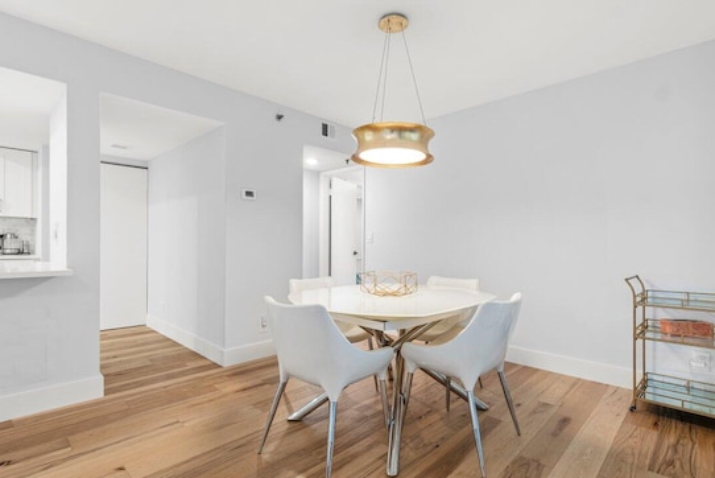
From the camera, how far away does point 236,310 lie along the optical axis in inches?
134

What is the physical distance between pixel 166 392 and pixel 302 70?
8.58ft

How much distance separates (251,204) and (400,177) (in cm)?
168

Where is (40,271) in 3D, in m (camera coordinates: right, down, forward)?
(-1.88, 0.19, 2.29)

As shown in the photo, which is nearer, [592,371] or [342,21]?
[342,21]

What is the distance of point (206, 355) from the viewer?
3.57 m

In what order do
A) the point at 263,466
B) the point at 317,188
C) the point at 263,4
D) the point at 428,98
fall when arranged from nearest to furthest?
the point at 263,466, the point at 263,4, the point at 428,98, the point at 317,188

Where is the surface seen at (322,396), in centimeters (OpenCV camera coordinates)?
(-22, 101, 242)

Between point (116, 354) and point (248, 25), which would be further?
point (116, 354)

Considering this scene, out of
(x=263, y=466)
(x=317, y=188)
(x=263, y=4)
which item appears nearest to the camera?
(x=263, y=466)

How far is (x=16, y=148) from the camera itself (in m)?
4.46

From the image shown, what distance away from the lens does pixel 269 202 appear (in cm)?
365

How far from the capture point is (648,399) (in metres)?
2.34

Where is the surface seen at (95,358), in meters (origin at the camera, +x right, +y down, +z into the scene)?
(-1.81, 0.83, 2.65)

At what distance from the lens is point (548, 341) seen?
321 cm

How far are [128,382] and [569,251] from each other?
3635 mm

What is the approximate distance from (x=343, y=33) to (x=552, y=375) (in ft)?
9.85

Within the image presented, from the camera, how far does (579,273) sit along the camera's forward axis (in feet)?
9.98

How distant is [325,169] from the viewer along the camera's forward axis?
19.1 feet

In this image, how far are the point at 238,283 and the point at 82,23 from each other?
209 cm

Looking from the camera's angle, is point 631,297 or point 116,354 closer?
point 631,297

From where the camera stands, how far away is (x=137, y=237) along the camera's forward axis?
4.76 metres

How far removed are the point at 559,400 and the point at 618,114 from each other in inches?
84.4
